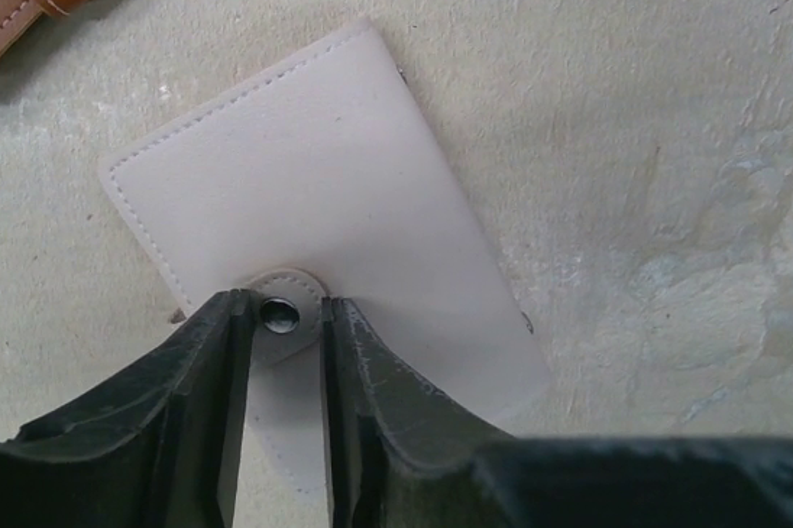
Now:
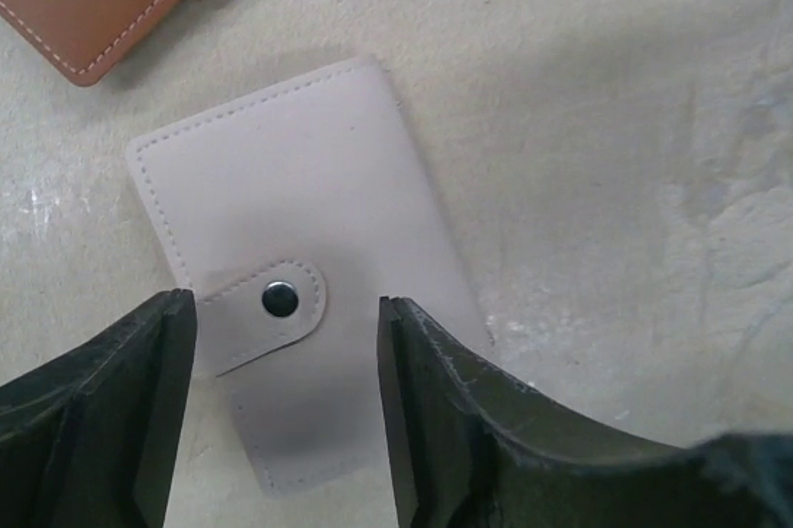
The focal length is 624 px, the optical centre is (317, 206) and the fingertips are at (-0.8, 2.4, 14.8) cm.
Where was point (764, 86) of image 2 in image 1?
[750, 145]
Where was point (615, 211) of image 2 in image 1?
[544, 276]
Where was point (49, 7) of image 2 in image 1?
out of view
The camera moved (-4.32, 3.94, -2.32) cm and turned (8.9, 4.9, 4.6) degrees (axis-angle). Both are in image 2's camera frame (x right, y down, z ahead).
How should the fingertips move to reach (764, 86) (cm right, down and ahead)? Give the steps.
Same point in image 1: (750, 145)
Lens distortion: small
With the camera's turn undone = (750, 145) rotated by (-8.9, -4.9, -4.6) degrees = (671, 212)
Parallax in y = 212 - 86 = 126 px
Pixels from centre = 212 - 206 = 6 px
Depth = (focal length · move down - pixels from centre · move ahead) / parallax = (624 · 3.94 - 6 · (-2.32)) / 126 = (2458.56 - (-13.92)) / 126 = 2472.48 / 126 = 19.6 cm
Right of the camera ≈ 14.2 cm
Down from the camera ≈ -3.8 cm
From the fingertips = (right, down, depth) - fingertips = (14.2, -3.8, 19.6) - (-0.8, 2.4, 14.8) = (15.0, -6.2, 4.8) cm
Is that point where the fingertips would close? no
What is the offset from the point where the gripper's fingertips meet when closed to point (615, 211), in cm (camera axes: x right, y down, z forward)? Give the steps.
Same point in image 1: (544, 276)
Lens distortion: small
With the camera's turn undone = (544, 276) rotated by (-8.9, -4.9, -4.6) degrees = (499, 357)
Parallax in y = 357 - 211 = 146 px
Pixels from centre = 357 - 206 = 151 px
Depth = (focal length · move down - pixels from centre · move ahead) / parallax = (624 · 3.94 - 151 · (-2.32)) / 146 = (2458.56 - (-350.32)) / 146 = 2808.88 / 146 = 19.2 cm
Right of the camera = (x - centre x) · depth / focal length = (615 - 317) · 19.2 / 624 = 9.2 cm
Down from the camera = (y - centre y) · depth / focal length = (211 - 206) · 19.2 / 624 = 0.2 cm
From the fingertips = (right, down, depth) - fingertips = (9.2, 0.2, 19.2) - (-0.8, 2.4, 14.8) = (10.0, -2.2, 4.4) cm
Is that point where the fingertips would close? no
